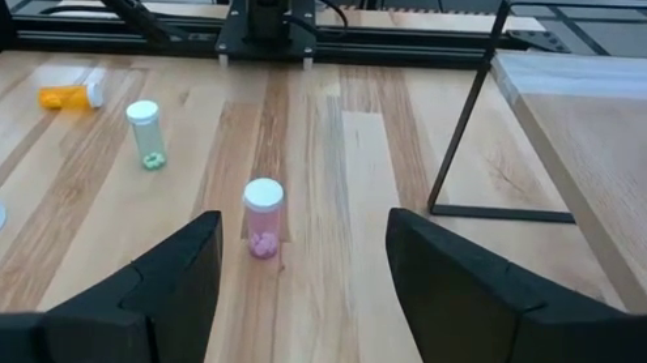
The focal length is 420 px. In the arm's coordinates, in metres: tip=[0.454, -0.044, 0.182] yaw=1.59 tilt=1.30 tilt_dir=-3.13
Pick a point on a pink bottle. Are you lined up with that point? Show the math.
Pink bottle: pixel (262, 218)
Going straight down, the gripper lands: below the picture
Error right in the picture ~ -0.011 m
Error up in the picture ~ 0.130 m
Picture right, in the arm's axes = (cos(yaw), sin(yaw)) = (cos(1.59), sin(1.59)) = (-0.019, 1.000)
Picture up, in the arm's axes = (-sin(yaw), cos(yaw)) = (-1.000, -0.019)
Move = error right * picture right + error up * picture up = -0.011 * (-0.019, 1.000) + 0.130 * (-1.000, -0.019) = (-0.130, -0.013) m
Target = tip + move = (0.454, -0.044) + (-0.130, -0.013) = (0.324, -0.057) m
Distance to move = sqrt((-0.130)**2 + (-0.013)**2) = 0.131 m
Lined up (within 0.02 m)? 0.131 >= 0.02, so no
